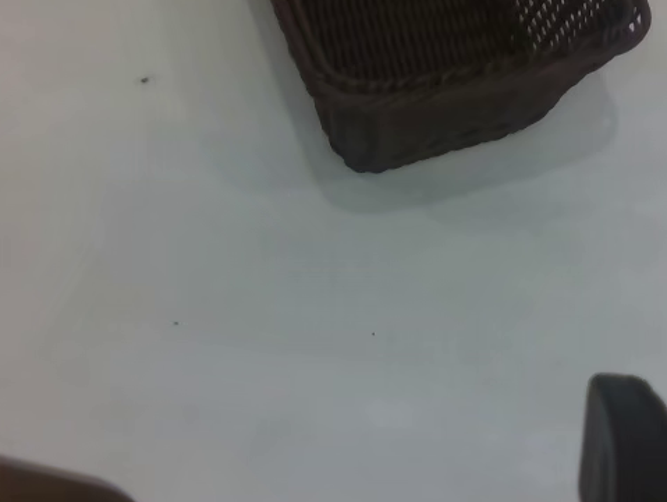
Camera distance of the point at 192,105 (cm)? 53.0 centimeters.
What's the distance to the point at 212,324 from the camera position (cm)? 46.3 centimeters.
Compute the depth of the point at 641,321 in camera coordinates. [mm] 461 millimeters.
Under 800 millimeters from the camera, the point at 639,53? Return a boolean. True
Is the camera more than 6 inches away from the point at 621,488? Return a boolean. False
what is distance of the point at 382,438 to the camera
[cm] 43.3 centimeters.
